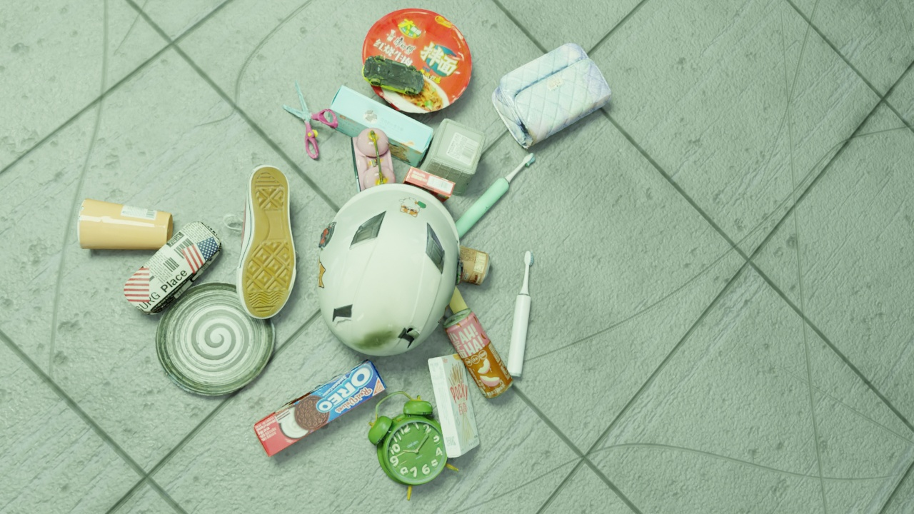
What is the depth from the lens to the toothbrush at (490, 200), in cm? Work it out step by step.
Edge pixels: (534, 153), (457, 231)
Physical size across the view ≈ 19.5 cm
Apparent size = √((534 - 457)² + (231 - 153)²) = 110 px
Focal length ≈ 660 px
Depth = focal length · physical size / apparent size = 660 · 19.5 / 110 = 117.0 cm
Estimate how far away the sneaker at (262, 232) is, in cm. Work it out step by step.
Edge pixels: (279, 168), (259, 319)
Physical size across the view ≈ 24.2 cm
Apparent size = √((279 - 259)² + (319 - 168)²) = 152 px
Depth = focal length · physical size / apparent size = 660 · 24.2 / 152 = 105.1 cm
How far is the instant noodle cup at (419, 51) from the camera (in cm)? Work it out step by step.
Edge pixels: (361, 59), (471, 59)
Physical size across the view ≈ 19.4 cm
Apparent size = 471 - 361 = 110 px
Depth = focal length · physical size / apparent size = 660 · 19.4 / 110 = 116.4 cm
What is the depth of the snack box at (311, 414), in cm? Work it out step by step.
Edge pixels: (260, 441), (378, 373)
Physical size across the view ≈ 21.6 cm
Apparent size = √((378 - 260)² + (441 - 373)²) = 136 px
Depth = focal length · physical size / apparent size = 660 · 21.6 / 136 = 104.8 cm
